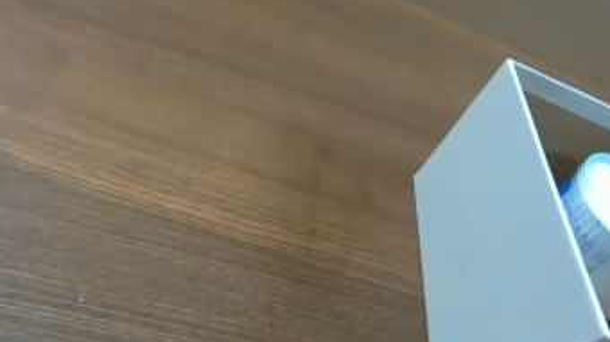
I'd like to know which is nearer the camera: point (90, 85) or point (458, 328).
point (458, 328)
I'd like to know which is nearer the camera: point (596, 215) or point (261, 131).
point (596, 215)
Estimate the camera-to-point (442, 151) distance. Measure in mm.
370
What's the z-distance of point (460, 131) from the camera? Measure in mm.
357
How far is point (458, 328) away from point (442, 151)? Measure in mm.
128
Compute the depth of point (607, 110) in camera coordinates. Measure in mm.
354
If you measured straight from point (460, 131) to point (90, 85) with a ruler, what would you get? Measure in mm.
219
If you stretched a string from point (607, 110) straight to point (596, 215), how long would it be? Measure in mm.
80
